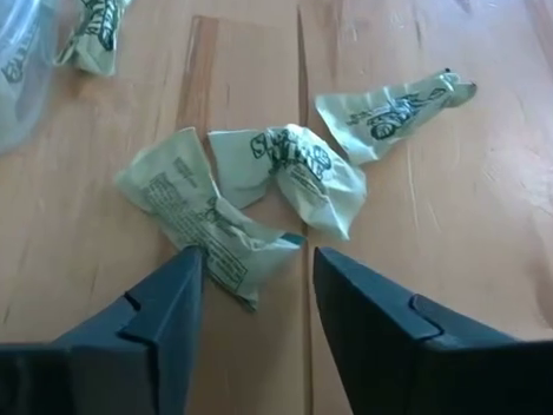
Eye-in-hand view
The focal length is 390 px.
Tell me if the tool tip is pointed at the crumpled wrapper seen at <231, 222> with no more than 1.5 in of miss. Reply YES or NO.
YES.
